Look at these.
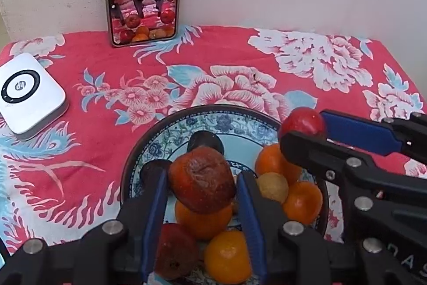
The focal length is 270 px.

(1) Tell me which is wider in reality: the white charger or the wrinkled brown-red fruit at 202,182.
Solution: the white charger
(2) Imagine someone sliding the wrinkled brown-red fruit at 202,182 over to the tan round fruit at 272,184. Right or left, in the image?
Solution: right
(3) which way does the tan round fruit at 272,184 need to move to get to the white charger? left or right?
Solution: left
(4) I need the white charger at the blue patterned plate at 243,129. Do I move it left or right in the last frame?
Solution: right
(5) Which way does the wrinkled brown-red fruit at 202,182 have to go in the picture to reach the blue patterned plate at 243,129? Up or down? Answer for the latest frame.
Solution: up
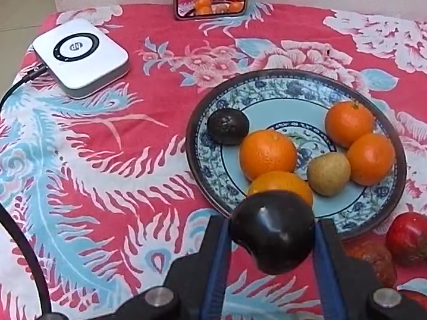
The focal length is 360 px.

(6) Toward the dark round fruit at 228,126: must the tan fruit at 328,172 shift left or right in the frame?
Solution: left
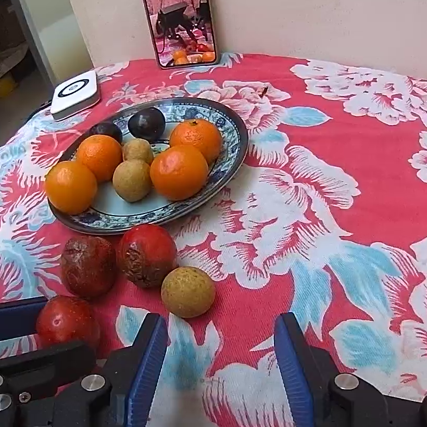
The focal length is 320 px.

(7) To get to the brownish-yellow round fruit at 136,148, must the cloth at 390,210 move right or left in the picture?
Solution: left
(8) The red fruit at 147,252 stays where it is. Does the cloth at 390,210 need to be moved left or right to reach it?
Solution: left
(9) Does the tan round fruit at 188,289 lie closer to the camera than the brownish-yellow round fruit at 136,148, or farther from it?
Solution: closer
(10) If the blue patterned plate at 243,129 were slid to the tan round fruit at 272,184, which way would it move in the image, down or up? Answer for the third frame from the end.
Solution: down
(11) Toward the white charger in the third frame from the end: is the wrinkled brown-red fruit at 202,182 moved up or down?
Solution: up
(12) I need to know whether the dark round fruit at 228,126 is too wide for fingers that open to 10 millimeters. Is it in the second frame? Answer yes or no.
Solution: yes
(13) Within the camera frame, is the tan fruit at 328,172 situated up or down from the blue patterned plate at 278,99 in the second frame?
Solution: down
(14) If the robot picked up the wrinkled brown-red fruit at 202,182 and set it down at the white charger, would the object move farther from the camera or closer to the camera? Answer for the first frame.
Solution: farther
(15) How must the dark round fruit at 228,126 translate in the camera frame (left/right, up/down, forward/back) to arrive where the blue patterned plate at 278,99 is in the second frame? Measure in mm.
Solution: 33 millimeters right, 22 millimeters up, 50 millimeters forward
